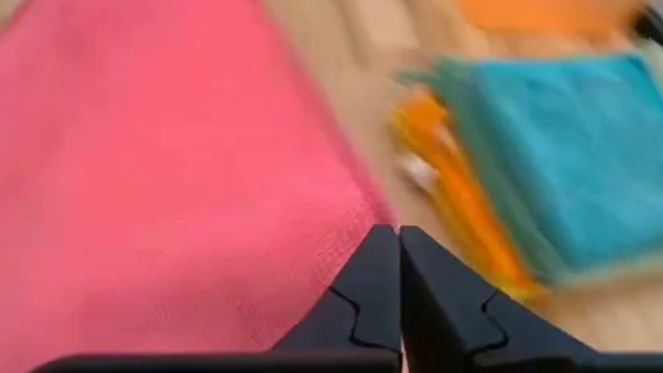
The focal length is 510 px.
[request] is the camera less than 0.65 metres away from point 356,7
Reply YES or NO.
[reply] YES
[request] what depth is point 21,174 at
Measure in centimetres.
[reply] 29 centimetres
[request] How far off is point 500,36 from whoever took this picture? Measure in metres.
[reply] 0.46 metres
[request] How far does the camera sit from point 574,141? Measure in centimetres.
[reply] 31 centimetres
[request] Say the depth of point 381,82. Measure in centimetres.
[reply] 40 centimetres
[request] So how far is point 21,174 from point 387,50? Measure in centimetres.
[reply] 28 centimetres
